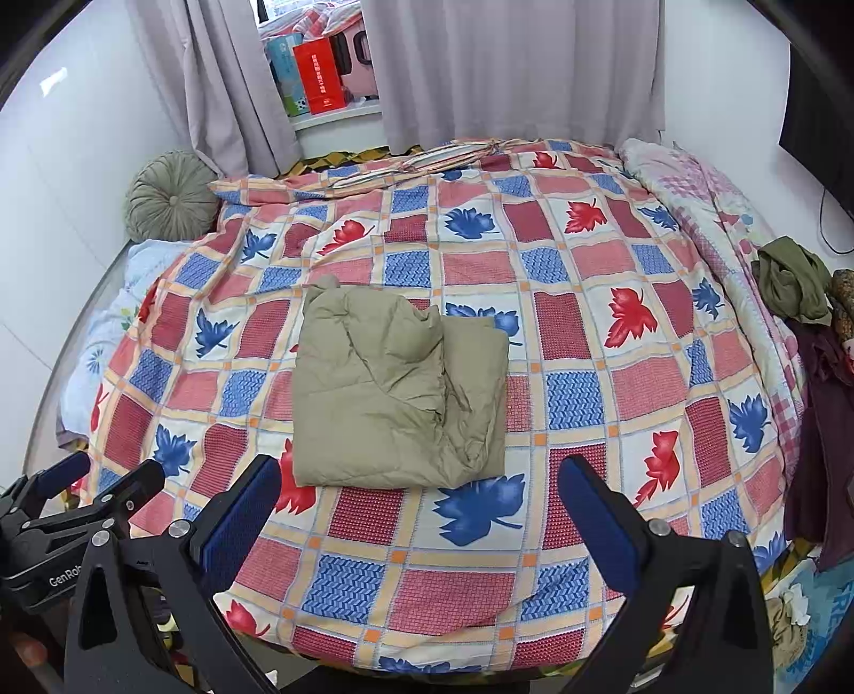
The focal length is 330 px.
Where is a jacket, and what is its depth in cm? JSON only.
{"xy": [395, 395], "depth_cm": 42.3}
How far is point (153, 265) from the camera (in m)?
0.695
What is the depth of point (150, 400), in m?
0.565
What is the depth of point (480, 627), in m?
0.321
